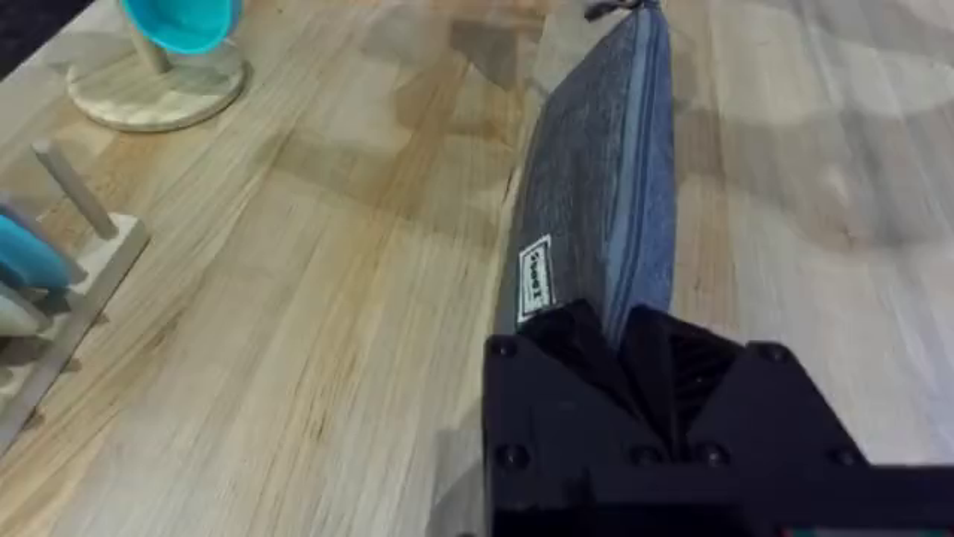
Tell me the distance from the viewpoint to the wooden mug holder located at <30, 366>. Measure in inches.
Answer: 8.7
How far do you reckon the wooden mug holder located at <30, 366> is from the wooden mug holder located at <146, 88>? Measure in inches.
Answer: 7.3
